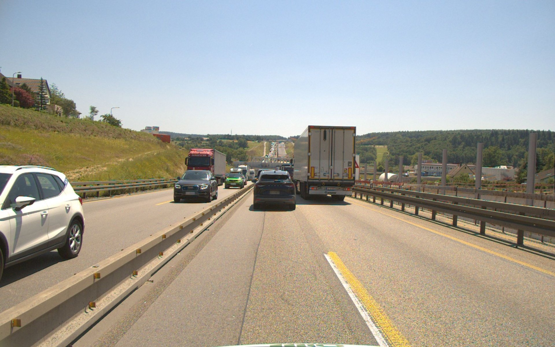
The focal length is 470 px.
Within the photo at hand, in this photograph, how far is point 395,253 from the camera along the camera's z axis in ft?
29.7

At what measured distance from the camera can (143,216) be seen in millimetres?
15703

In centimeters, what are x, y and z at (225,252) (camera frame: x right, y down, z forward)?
(-109, 149, 895)

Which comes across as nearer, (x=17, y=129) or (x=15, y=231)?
(x=15, y=231)

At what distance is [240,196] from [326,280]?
67.0 feet

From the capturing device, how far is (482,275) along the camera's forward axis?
722cm

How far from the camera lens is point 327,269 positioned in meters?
7.43

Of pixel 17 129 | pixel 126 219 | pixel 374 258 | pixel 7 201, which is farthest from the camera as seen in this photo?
pixel 17 129

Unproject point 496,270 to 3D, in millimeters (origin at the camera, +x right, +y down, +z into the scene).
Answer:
(3504, 1556, 7625)

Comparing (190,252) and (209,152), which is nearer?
(190,252)

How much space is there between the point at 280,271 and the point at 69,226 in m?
3.67

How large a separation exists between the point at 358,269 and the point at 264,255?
189 cm

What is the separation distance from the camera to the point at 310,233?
12.0 metres

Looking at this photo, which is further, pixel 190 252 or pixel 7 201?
pixel 190 252

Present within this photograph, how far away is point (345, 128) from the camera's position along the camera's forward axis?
2462cm

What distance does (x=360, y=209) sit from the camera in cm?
2037

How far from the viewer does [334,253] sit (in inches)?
354

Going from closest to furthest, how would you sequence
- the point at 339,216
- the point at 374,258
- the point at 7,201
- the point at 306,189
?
the point at 7,201
the point at 374,258
the point at 339,216
the point at 306,189

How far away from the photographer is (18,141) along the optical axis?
5499 centimetres

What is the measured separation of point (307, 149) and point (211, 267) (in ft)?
61.5

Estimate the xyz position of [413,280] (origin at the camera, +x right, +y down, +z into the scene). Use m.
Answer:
(1.87, 1.50, 6.67)

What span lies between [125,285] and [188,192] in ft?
60.8

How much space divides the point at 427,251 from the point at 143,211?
37.9ft
